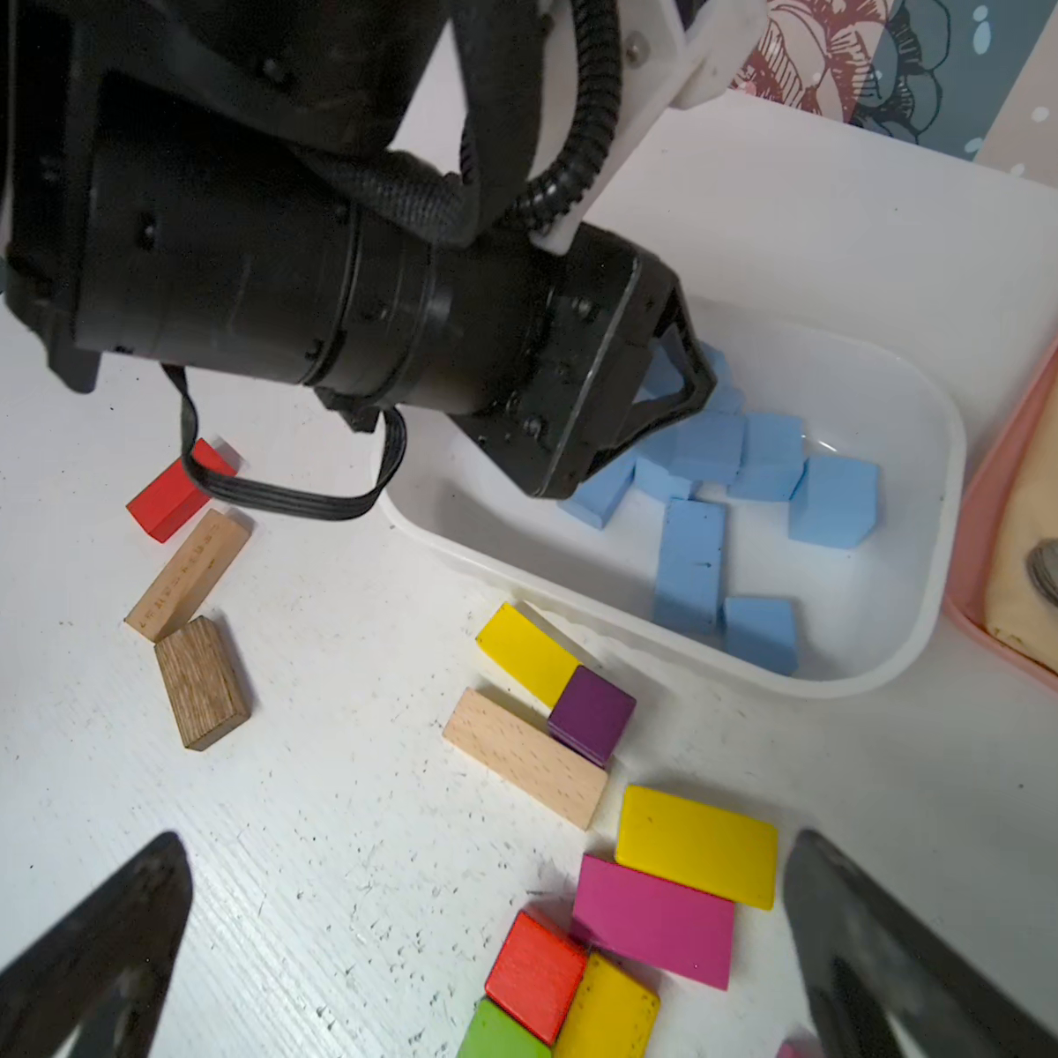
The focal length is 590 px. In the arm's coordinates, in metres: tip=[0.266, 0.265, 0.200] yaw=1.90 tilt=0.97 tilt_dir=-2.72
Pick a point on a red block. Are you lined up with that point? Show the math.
Red block: pixel (541, 960)
Going straight down, the gripper lands at: (548, 872)
Gap right in the picture ≈ -0.002 m
Gap up in the picture ≈ -0.028 m
Picture right, in the arm's axes = (cos(yaw), sin(yaw)) = (cos(1.90), sin(1.90)) = (-0.323, 0.946)
Picture up, in the arm's axes = (-sin(yaw), cos(yaw)) = (-0.946, -0.323)
Move = gap right · picture right + gap up · picture up = -0.002 · (-0.323, 0.946) + (-0.028) · (-0.946, -0.323) = (0.027, 0.007) m
Target = tip + move = (0.266, 0.265) + (0.027, 0.007) = (0.293, 0.272) m
Length of the move = √(0.027² + 0.007²) = 0.028 m
Lined up (within 0.02 m)? 0.028 ≥ 0.02, so no
